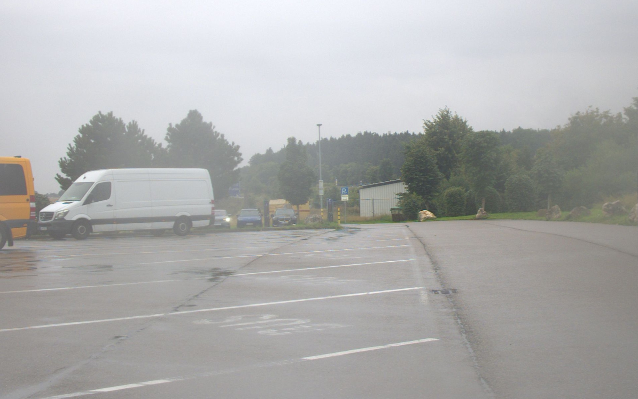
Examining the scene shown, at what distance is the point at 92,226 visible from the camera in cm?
4081

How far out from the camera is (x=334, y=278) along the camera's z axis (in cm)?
1675

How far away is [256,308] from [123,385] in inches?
193

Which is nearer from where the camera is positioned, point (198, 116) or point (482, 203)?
point (198, 116)

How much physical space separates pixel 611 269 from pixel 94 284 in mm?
7617

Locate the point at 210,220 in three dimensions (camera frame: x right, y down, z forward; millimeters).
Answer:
(-4128, 975, 43998)

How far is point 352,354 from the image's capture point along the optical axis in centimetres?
942

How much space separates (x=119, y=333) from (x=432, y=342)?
312cm

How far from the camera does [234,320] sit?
12.2 meters

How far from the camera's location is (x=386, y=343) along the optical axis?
10.2 metres

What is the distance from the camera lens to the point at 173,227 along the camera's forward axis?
43.0 m

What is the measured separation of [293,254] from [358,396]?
1489 centimetres

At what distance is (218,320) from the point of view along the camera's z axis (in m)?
12.3

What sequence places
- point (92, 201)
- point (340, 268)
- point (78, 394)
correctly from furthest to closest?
1. point (92, 201)
2. point (340, 268)
3. point (78, 394)

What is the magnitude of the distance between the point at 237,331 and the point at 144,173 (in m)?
31.9

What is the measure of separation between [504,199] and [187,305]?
59878 mm

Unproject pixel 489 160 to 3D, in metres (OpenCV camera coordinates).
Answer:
(10.73, -2.15, 70.62)

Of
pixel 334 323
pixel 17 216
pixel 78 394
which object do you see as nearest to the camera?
pixel 78 394

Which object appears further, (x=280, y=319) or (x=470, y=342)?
(x=280, y=319)

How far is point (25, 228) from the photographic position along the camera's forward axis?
1085 inches

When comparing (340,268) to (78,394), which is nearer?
(78,394)

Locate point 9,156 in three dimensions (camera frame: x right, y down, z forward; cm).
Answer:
(-742, -94, 2745)

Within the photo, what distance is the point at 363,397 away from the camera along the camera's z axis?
778 cm
